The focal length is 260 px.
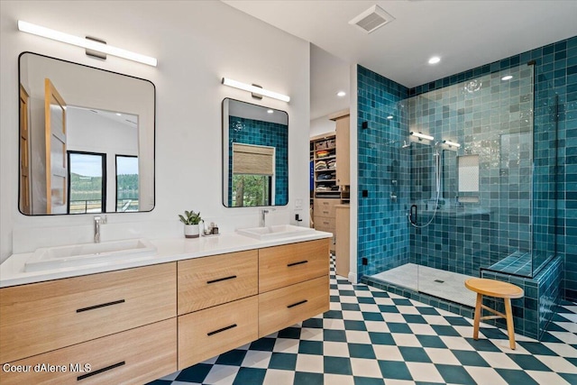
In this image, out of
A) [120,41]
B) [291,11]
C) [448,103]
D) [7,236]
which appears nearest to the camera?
[7,236]

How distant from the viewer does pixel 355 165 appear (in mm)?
3254

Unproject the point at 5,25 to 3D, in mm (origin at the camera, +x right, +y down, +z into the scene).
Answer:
(-1580, -932, 1443)

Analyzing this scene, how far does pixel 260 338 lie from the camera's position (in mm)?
1946

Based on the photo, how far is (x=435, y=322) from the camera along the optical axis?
7.75 feet

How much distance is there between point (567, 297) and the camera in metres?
2.83

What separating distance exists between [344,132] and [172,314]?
3.06 meters

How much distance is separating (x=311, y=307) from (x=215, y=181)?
1.31 metres

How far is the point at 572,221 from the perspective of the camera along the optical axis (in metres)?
2.79

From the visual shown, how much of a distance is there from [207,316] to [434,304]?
91.9 inches

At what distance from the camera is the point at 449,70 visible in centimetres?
342

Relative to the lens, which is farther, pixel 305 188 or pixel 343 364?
pixel 305 188

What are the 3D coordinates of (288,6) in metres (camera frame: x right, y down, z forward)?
(0.00, -1.59, 2.22)

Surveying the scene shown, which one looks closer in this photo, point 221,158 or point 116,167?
point 116,167

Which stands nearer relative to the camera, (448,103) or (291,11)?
(291,11)

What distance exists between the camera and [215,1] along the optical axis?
217 cm

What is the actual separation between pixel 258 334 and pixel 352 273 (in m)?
1.84

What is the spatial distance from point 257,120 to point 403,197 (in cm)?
244

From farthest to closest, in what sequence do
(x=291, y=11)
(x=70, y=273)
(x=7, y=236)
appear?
1. (x=291, y=11)
2. (x=7, y=236)
3. (x=70, y=273)

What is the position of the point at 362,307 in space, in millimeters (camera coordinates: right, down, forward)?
(769, 1184, 2670)

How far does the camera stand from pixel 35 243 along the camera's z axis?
1495 mm

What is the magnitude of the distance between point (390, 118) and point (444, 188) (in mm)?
1190

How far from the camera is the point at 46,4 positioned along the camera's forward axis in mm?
1550
